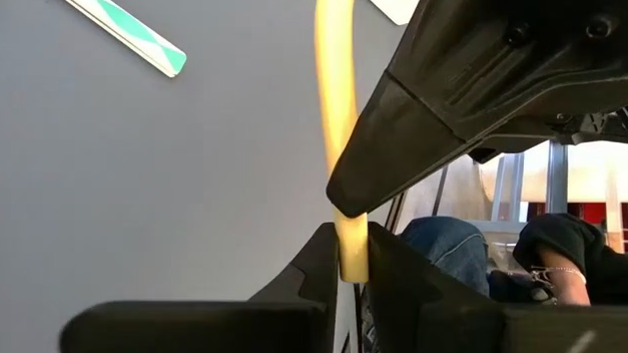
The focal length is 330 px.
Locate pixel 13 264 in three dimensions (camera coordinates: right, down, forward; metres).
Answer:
(-0.129, 0.038, 0.139)

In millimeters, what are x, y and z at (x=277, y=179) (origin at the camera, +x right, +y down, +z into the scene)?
(-27, 2, 247)

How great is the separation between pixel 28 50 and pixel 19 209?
0.07m

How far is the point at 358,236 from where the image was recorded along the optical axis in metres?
0.09

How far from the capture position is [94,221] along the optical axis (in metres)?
0.16

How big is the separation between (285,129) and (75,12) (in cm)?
14.2

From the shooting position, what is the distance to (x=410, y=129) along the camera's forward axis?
8.7cm

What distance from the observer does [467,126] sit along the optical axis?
0.275ft

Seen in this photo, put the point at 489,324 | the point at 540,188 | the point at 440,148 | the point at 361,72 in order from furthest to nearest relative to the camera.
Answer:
the point at 540,188 → the point at 361,72 → the point at 440,148 → the point at 489,324

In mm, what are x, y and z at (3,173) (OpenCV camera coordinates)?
(-132, -1, 139)

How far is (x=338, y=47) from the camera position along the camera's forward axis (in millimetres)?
86

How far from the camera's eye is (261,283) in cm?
23.2

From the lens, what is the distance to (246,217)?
0.23m

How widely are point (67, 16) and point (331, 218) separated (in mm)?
220

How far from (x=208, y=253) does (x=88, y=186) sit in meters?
0.08

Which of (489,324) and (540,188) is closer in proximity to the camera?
(489,324)

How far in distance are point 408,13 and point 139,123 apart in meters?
0.32

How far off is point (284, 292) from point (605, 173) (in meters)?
2.88

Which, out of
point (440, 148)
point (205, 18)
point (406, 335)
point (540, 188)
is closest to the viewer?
point (406, 335)

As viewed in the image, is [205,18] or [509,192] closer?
[205,18]

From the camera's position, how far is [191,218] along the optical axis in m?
0.20

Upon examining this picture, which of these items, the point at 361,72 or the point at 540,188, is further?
the point at 540,188

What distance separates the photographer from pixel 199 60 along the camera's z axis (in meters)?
0.21
